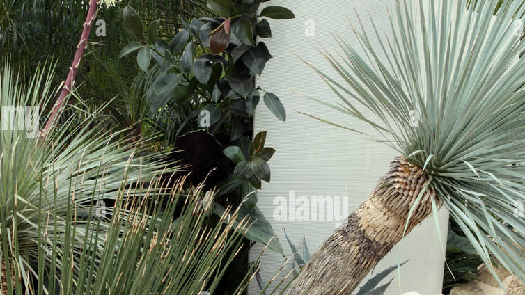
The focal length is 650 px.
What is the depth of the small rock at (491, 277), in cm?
582.0
